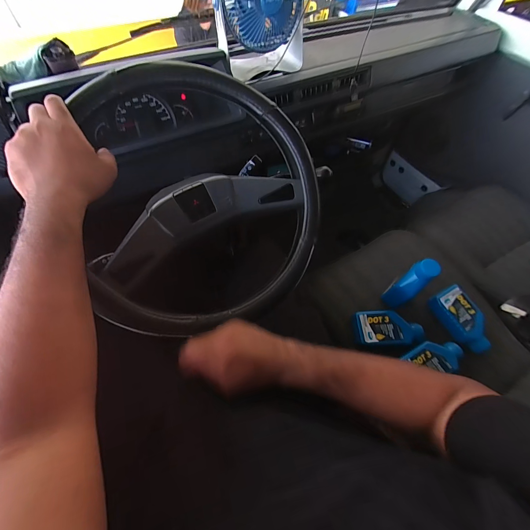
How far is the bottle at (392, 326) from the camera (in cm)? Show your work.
Edge pixels: (353, 330), (423, 330)
True size ≈ 15.3 cm
Size in the image = 423 − 353 = 70 px
Focal length ≈ 270 px
Distance from the camera = focal length × true size / size in the image = 270 × 15.3 / 70 = 59.0 cm
